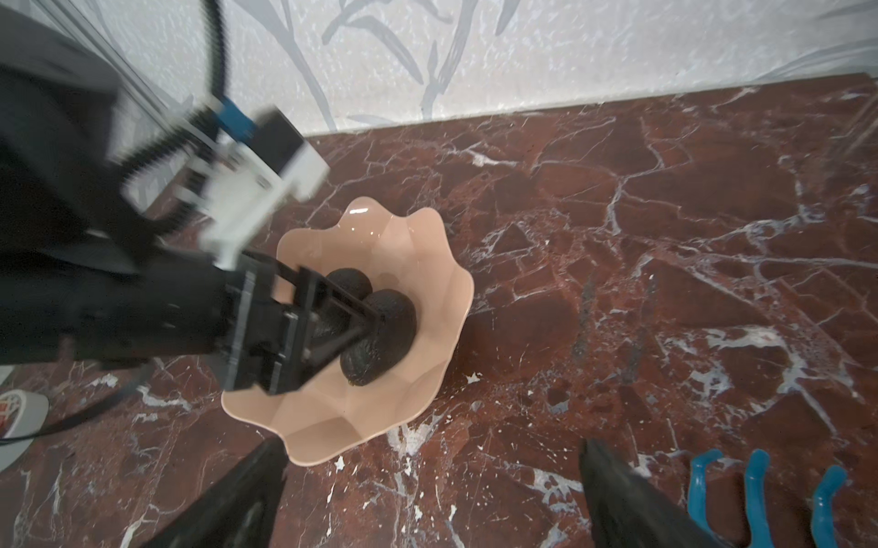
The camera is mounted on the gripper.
**Question:** Could you work out how far sideways the hand must move to line up with the bowl at (379, 394)? Answer in centimeters. A rough figure will do. Format: JSON Use signs: + is right.
**Answer:** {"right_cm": -4}

**Question:** What is the distance between the camera and the bowl at (379, 394)? Answer in centimeters. A rough figure will do. Format: JSON
**Answer:** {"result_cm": 28}

